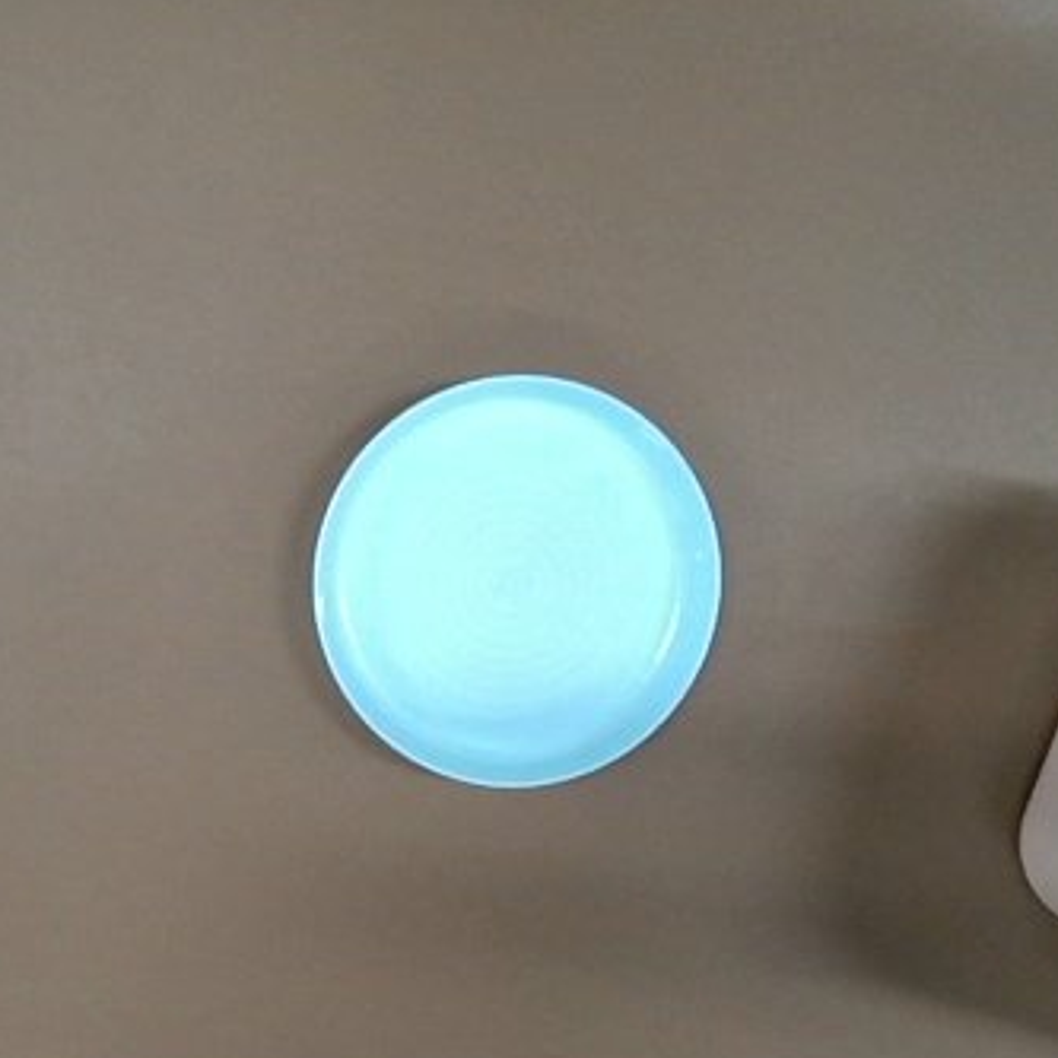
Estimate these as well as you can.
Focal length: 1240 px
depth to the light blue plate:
57.1 centimeters
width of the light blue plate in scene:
18.7 centimeters
